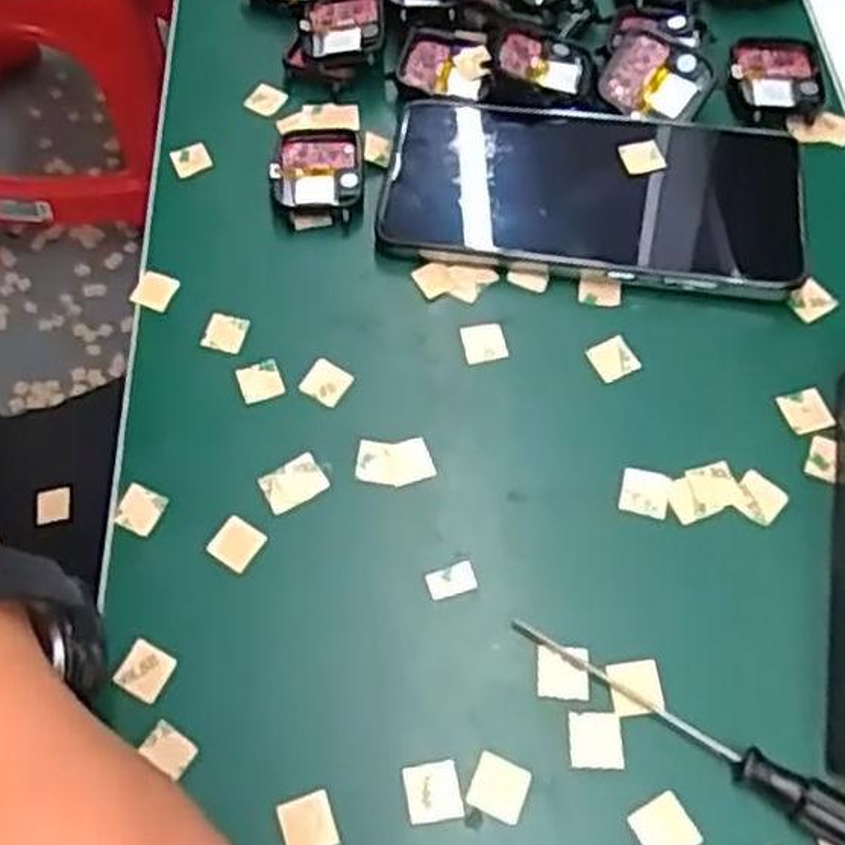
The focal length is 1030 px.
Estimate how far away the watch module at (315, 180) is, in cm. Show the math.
Edge pixels: (315, 130), (315, 230)
Actual size across the line of sight ≈ 4.2 cm
Size in pixels = 230 - 130 = 100 px
Depth = focal length * actual size / size in pixels = 1030 * 4.2 / 100 = 43.3 cm
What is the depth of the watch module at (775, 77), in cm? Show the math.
Edge pixels: (726, 82), (824, 82)
Actual size across the line of sight ≈ 4.2 cm
Size in pixels = 824 - 726 = 98 px
Depth = focal length * actual size / size in pixels = 1030 * 4.2 / 98 = 44.1 cm
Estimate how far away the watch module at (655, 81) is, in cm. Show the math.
Edge pixels: (598, 76), (713, 76)
Actual size across the line of sight ≈ 4.9 cm
Size in pixels = 713 - 598 = 115 px
Depth = focal length * actual size / size in pixels = 1030 * 4.9 / 115 = 43.9 cm
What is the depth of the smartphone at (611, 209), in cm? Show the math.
Edge pixels: (384, 179), (805, 223)
Actual size across the line of sight ≈ 17.2 cm
Size in pixels = sqrt((805 - 384)^2 + (223 - 179)^2) = 423 px
Depth = focal length * actual size / size in pixels = 1030 * 17.2 / 423 = 41.9 cm
